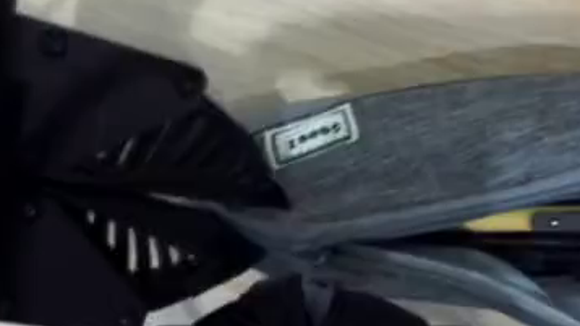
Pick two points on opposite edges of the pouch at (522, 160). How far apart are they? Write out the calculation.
Physical size ≈ 8.7 cm
Edges: (489, 307), (542, 76)
Size in pixels = √((542 - 489)² + (307 - 76)²) = 237 px
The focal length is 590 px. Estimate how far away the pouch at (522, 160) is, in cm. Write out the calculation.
Distance = focal length × physical size / size in pixels = 590 × 8.7 / 237 = 21.7 cm
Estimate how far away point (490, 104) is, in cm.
21.4
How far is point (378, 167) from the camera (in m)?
0.21
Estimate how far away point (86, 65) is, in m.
0.15
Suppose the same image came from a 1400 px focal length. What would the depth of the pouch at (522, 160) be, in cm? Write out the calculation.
Distance = focal length × physical size / size in pixels = 1400 × 8.7 / 237 = 51.4 cm
